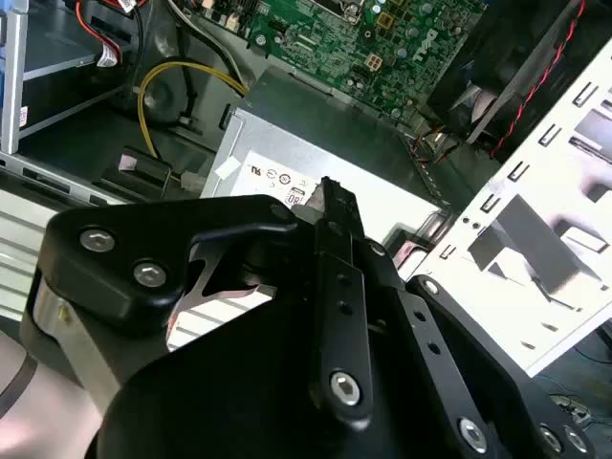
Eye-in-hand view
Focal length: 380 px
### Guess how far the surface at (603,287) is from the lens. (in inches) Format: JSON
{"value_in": 17.7}

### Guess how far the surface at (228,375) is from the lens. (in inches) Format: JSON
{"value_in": 2.6}

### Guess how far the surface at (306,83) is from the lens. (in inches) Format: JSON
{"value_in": 13.2}

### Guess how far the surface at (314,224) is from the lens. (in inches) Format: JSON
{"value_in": 5.1}

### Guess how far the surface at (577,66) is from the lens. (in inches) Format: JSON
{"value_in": 6.9}

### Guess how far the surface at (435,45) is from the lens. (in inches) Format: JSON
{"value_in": 12.1}

